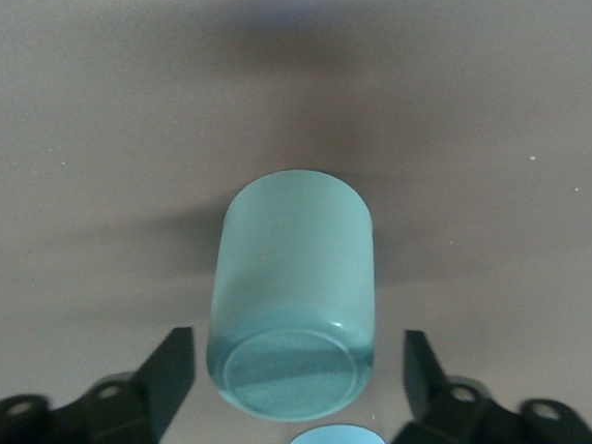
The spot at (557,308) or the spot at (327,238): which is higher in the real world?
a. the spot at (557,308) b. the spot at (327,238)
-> b.
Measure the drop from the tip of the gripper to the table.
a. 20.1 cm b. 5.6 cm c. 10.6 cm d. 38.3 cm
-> b.
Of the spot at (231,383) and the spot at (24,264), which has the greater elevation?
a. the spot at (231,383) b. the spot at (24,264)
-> a.
